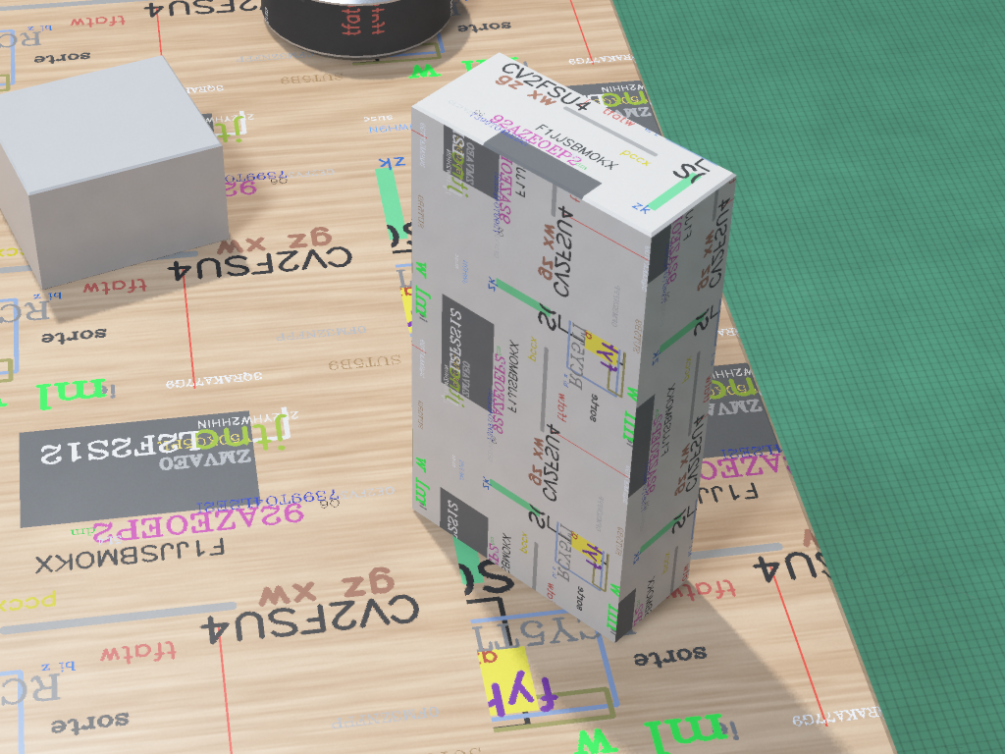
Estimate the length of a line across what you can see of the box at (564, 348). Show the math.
Real size: about 9.8 cm
Edge pixels: (412, 330), (712, 366)
Apparent size = sqrt((712 - 412)^2 + (366 - 330)^2) = 302 px
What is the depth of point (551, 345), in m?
0.654
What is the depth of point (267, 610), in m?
0.718
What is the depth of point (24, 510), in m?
0.749
